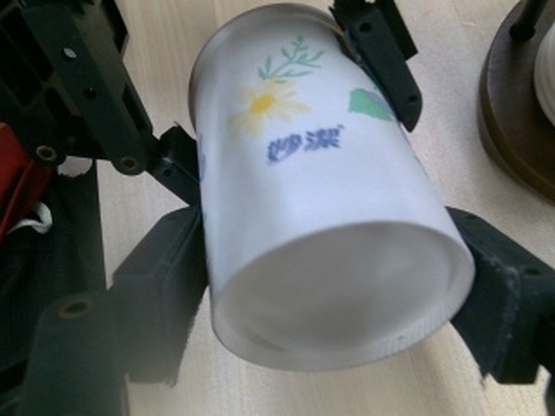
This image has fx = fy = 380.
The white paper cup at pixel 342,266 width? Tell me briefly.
Probably around 42 millimeters.
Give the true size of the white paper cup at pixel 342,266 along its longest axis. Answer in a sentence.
It measures roughly 85 millimeters.
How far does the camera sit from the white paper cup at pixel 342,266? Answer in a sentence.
That's 61 millimeters.
